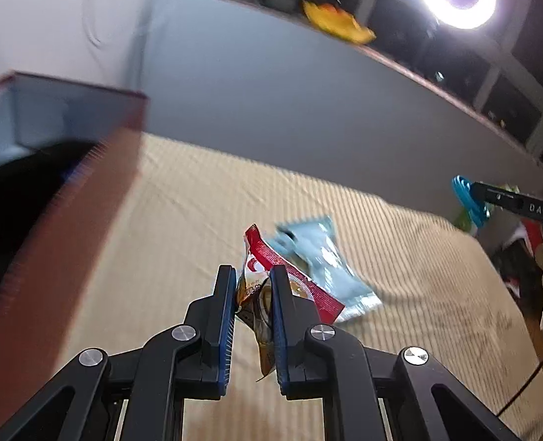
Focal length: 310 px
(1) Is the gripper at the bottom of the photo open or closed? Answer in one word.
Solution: Closed
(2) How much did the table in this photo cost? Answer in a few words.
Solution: Can't tell from the photo.
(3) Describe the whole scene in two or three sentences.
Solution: A black gripper reaches over a light wood-grain table, with a crumpled red and gold item at its fingertips and a pale blue, shiny item just behind. A brown box stands at the left, and a second black gripper at the right has something blue at its tip. A grey surface and a bright light are in the background.
(4) Compare the depth of the red-and-white snack packet near 259,312 and the spot near 432,302; which is closer to the camera?
Solution: The red-and-white snack packet
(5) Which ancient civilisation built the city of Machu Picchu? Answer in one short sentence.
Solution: The Inca built Machu Picchu.
